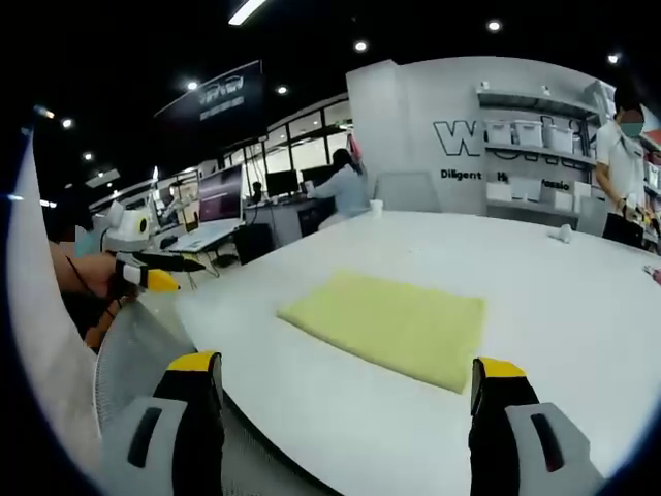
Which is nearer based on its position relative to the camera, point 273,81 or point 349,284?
point 349,284

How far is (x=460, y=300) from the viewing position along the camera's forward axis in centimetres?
38.3

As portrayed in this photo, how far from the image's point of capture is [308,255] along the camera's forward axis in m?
0.726

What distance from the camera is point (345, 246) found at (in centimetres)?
76.7

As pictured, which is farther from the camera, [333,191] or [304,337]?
[333,191]

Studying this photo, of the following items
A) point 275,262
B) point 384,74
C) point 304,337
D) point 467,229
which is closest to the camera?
point 304,337

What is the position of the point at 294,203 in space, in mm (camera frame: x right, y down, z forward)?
(-558, -647, 2403)

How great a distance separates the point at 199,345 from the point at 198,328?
0.224 ft

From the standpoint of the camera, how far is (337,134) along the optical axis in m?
3.488

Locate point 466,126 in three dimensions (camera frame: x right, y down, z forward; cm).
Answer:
(145.8, -158.6, 195.0)

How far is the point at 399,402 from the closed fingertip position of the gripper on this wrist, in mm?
157

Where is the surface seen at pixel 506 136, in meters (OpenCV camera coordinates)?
(1.507, -1.138, 1.364)

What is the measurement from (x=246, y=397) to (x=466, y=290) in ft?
1.472

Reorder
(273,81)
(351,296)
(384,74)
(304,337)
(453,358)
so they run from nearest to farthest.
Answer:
1. (453,358)
2. (304,337)
3. (351,296)
4. (384,74)
5. (273,81)

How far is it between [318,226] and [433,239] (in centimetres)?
196.1

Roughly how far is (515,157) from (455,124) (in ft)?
2.706

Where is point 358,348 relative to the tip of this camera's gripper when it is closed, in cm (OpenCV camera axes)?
(1.2, 8.0, 18.6)

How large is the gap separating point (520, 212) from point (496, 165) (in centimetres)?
60.4

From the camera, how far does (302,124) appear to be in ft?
12.453

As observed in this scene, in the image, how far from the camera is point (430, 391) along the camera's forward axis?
222mm

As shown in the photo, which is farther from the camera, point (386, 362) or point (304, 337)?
point (304, 337)

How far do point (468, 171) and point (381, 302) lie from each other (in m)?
2.532

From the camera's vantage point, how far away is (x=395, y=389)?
0.775 feet

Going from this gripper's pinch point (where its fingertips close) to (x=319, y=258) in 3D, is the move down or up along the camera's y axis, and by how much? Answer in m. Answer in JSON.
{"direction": "up", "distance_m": 0.058}

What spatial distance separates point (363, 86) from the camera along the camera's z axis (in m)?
2.240

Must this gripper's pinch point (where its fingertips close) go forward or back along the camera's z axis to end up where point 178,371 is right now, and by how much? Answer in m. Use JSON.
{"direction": "back", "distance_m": 0.060}

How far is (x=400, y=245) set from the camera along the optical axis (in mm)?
706
